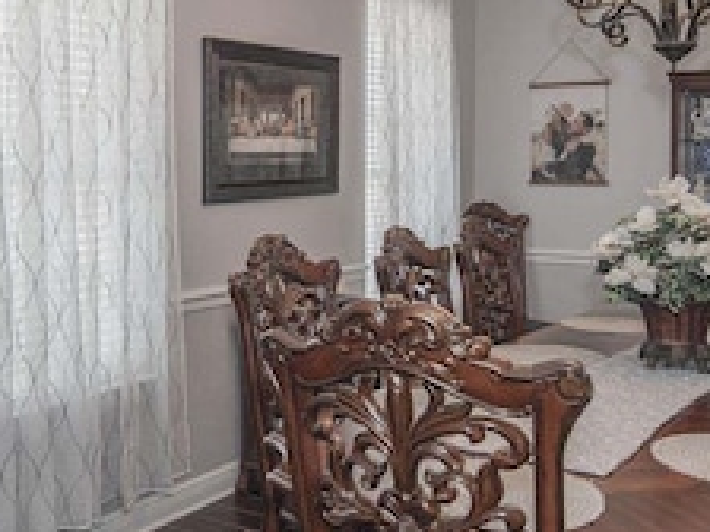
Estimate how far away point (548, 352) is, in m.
2.94
